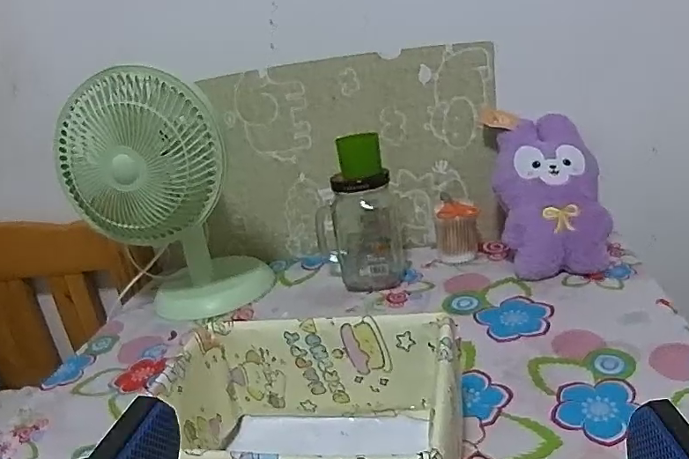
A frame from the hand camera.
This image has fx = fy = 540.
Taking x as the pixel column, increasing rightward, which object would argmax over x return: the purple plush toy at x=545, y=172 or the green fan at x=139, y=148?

the purple plush toy

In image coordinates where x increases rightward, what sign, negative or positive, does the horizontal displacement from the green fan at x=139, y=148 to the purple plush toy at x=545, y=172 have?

positive

